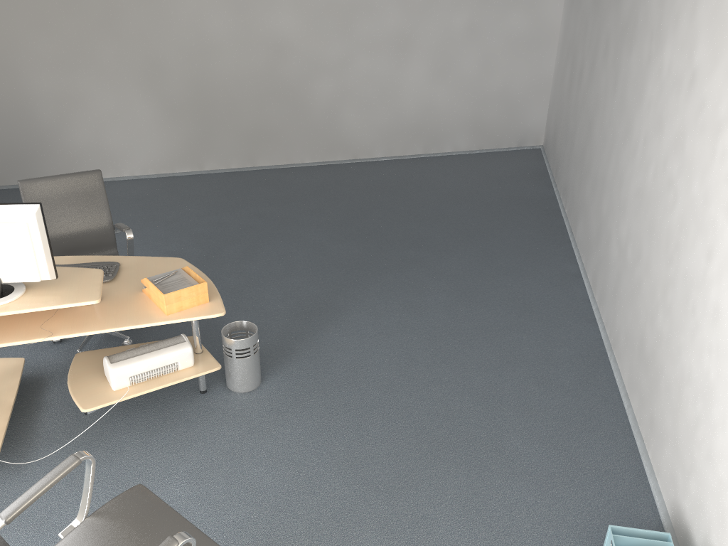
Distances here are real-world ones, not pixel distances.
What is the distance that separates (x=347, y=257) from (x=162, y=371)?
2319 millimetres

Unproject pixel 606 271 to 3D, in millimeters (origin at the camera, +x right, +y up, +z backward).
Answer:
(1726, 8, -4496)

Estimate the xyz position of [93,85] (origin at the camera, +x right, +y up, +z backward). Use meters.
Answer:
(-2.84, 1.97, -6.61)

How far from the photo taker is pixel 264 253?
5434mm

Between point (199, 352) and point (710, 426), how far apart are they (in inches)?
100

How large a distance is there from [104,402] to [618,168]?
360 cm

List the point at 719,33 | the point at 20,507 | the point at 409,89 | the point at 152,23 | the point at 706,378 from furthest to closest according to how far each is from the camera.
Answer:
the point at 409,89
the point at 152,23
the point at 719,33
the point at 706,378
the point at 20,507

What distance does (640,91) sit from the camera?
403 centimetres

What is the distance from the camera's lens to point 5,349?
13.4 feet

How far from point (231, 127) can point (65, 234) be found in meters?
3.57

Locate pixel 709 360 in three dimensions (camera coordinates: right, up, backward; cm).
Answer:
(144, -37, -263)

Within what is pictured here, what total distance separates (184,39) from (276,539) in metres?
5.55

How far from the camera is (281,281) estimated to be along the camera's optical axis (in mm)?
4970

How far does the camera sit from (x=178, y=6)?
21.4 feet

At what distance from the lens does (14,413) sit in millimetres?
3515

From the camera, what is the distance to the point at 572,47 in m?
6.84

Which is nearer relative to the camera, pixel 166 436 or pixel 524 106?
pixel 166 436

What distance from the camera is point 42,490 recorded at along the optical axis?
2039 mm

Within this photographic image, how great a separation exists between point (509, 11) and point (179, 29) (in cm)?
389

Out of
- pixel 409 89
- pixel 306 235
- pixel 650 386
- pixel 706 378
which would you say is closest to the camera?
pixel 706 378

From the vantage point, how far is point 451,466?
3205 mm

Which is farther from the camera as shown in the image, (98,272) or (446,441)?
(446,441)

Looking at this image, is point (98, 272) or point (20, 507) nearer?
point (20, 507)
